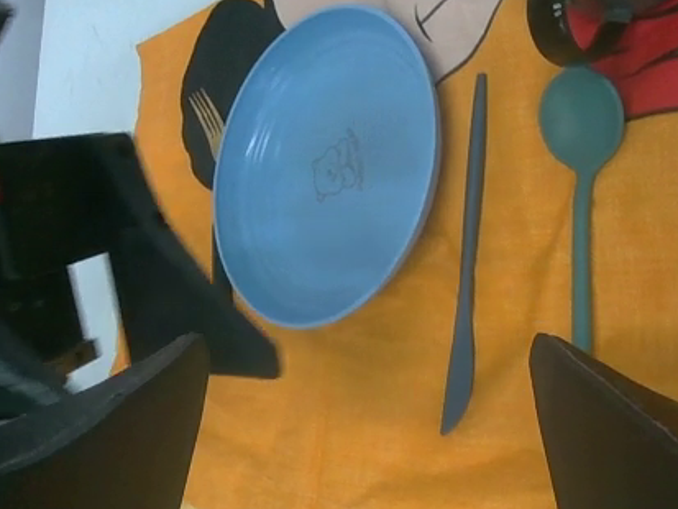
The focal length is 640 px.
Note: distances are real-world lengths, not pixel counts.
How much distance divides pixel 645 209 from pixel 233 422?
31.4 centimetres

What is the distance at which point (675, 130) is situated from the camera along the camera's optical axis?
0.258m

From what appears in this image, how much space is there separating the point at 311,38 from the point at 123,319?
235mm

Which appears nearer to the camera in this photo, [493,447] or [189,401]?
[189,401]

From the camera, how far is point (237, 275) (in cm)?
43.5

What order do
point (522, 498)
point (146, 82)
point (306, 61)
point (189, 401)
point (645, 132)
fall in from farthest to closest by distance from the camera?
point (146, 82) > point (306, 61) > point (522, 498) > point (645, 132) > point (189, 401)

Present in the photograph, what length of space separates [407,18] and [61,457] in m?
0.339

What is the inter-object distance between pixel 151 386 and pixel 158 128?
51.1 centimetres

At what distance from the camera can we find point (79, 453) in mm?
87

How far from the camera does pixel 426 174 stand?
344 millimetres

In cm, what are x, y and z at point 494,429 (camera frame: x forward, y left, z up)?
(30.6, -7.6, -8.5)

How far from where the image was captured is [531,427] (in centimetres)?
29.3

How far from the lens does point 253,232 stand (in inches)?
17.68

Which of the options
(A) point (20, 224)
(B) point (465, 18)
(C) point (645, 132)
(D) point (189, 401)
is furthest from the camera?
(B) point (465, 18)

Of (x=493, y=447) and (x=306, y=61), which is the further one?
(x=306, y=61)

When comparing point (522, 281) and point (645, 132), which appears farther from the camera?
point (522, 281)

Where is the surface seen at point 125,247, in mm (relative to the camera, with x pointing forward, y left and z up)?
(262, 86, 3)

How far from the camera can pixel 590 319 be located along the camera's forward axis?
10.87 inches

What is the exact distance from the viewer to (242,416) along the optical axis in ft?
1.487

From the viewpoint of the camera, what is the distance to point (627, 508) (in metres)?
0.090

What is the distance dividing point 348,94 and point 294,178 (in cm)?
6.8

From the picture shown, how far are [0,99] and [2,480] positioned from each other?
3.049ft

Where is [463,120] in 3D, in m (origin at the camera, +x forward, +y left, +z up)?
(0.337, -0.066, 0.071)
